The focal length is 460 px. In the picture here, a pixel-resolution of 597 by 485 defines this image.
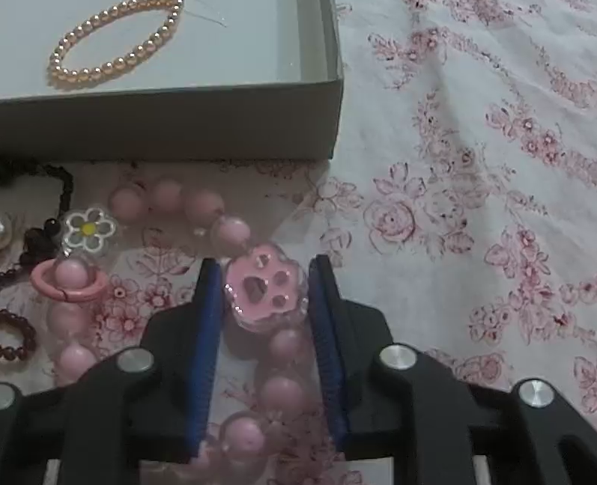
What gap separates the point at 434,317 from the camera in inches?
5.09

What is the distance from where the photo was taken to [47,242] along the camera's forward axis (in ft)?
0.427

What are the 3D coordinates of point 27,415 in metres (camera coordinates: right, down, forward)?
(-0.047, 0.033, 0.068)

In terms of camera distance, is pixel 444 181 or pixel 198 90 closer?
pixel 198 90

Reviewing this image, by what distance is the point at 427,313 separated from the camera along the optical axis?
0.426ft

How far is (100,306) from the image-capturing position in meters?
0.127

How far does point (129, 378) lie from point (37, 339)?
66 mm

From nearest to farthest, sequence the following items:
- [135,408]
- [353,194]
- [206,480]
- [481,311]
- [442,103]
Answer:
[135,408], [206,480], [481,311], [353,194], [442,103]

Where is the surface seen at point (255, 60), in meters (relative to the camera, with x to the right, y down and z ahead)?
(-0.017, -0.075, 0.180)

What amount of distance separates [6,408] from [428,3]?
23.8 centimetres

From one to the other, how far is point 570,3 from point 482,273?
8.40 inches

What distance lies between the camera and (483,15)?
207 millimetres

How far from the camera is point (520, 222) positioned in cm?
14.5

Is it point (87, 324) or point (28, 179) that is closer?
point (87, 324)

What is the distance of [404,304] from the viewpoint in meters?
0.131

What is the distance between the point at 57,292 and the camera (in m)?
0.119

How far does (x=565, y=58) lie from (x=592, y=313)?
0.138m

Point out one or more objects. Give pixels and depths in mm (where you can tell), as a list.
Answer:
- pink bead bracelet (268, 290)
- flowered bedspread (566, 137): 166 mm
